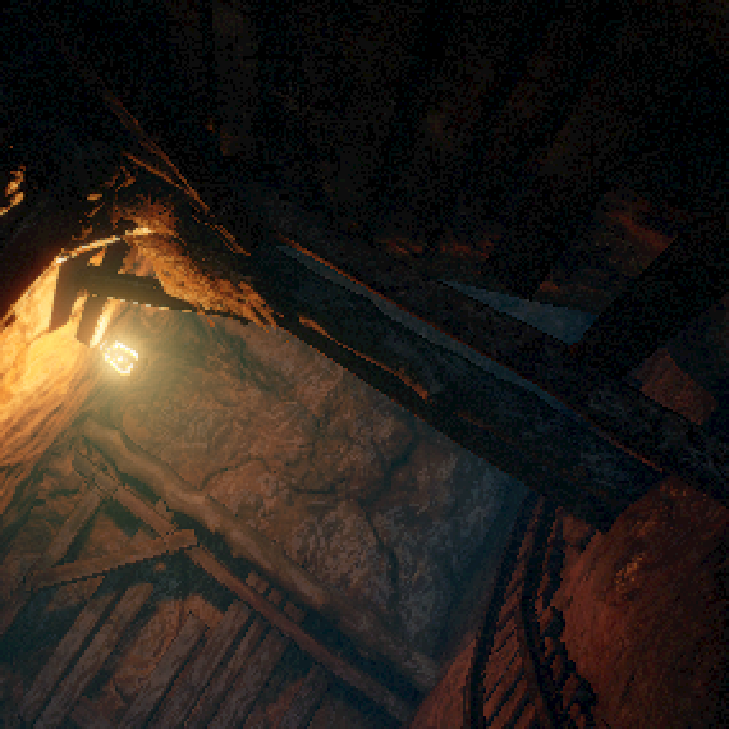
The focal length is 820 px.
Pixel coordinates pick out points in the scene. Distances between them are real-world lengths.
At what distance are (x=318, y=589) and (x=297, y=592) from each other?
0.22m

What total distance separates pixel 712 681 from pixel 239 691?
6.56 m

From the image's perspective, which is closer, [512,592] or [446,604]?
[512,592]

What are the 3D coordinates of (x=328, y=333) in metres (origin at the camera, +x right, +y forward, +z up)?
(-0.30, 6.10, 0.25)

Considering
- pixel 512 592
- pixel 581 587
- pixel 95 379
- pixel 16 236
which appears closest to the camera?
pixel 16 236

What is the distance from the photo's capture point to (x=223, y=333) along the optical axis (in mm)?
10519

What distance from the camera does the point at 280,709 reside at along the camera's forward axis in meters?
9.46

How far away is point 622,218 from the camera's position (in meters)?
4.44

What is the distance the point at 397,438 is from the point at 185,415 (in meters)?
2.66

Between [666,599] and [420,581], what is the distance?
241 inches

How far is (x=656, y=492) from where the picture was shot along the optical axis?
5753 mm

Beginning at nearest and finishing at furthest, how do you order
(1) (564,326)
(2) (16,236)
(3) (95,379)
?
(2) (16,236) → (3) (95,379) → (1) (564,326)

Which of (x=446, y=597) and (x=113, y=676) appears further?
(x=446, y=597)

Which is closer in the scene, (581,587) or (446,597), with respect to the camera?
(581,587)

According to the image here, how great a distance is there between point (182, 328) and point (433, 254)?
210 inches

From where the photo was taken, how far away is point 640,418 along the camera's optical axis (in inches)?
170

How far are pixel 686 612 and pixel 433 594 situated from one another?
6.62 meters

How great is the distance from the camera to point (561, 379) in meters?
4.31

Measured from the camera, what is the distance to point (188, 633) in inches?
368

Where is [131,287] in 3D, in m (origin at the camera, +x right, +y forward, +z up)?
(-1.91, 6.46, 0.62)

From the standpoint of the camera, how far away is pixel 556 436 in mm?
5984

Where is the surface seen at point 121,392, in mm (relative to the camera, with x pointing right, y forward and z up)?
(-3044, 10035, -342)

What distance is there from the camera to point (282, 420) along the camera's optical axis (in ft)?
34.0
